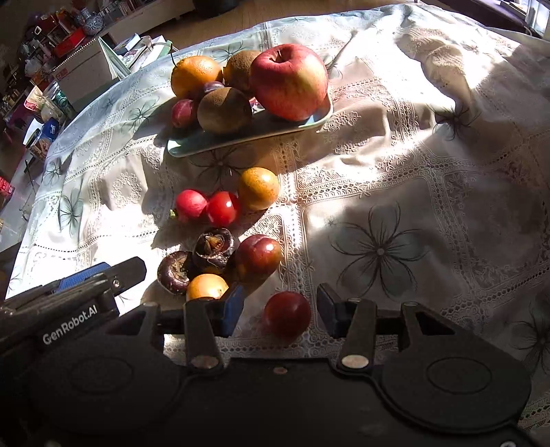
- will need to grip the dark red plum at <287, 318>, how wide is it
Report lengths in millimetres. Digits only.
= 34
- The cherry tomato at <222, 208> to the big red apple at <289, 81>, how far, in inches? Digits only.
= 4.9
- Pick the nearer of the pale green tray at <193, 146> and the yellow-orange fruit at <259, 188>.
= yellow-orange fruit
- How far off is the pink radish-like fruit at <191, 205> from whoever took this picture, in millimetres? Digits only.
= 229
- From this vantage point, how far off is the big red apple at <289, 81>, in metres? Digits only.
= 0.194
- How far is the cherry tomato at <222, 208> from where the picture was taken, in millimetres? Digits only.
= 222
